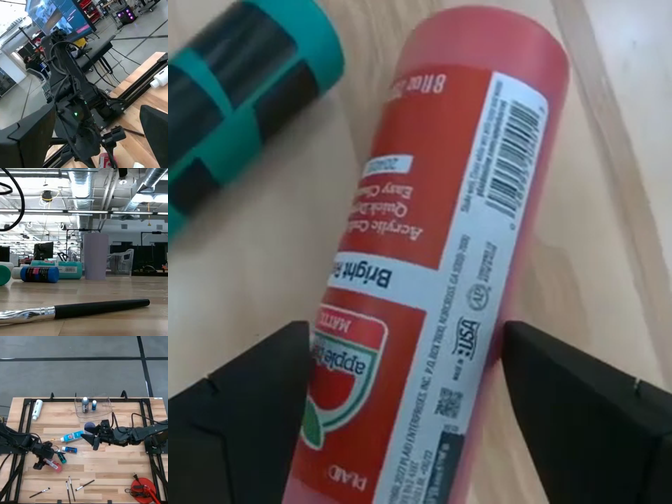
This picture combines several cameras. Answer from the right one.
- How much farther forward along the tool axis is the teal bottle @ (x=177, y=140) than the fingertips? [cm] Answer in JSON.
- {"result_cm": 1.3}
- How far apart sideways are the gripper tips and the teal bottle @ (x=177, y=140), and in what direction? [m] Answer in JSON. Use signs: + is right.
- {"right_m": -0.056}
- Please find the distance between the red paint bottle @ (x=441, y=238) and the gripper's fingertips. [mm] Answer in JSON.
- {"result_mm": 27}
